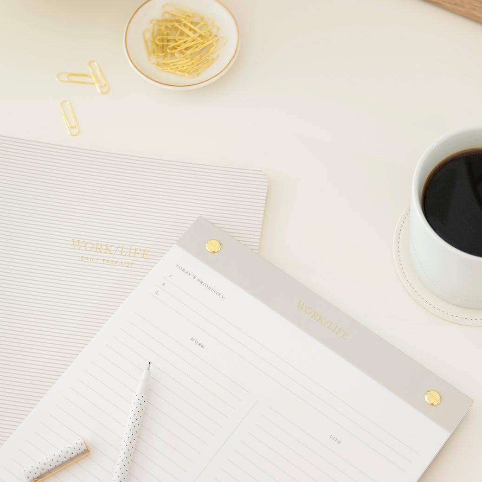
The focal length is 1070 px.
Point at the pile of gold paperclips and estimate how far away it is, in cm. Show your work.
Position in the image: (183, 41)
Edge pixels: (144, 33), (219, 48)
Size in pixels = sqrt((219 - 144)^2 + (48 - 33)^2) = 76 px
Real size: about 5.3 cm
Depth = focal length * real size / size in pixels = 1070 * 5.3 / 76 = 74.6 cm
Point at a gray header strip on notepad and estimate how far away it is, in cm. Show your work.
Position in the image: (326, 324)
Edge pixels: (187, 229), (463, 416)
Size in pixels = sqrt((463 - 187)^2 + (416 - 229)^2) = 333 px
Real size: about 20.6 cm
Depth = focal length * real size / size in pixels = 1070 * 20.6 / 333 = 66.2 cm
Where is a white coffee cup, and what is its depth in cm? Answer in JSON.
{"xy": [481, 272], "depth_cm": 61.1}
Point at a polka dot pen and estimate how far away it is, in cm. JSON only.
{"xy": [121, 472], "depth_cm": 63.5}
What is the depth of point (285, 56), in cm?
73.5
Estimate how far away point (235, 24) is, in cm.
73.2
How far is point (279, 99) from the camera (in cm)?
72.5
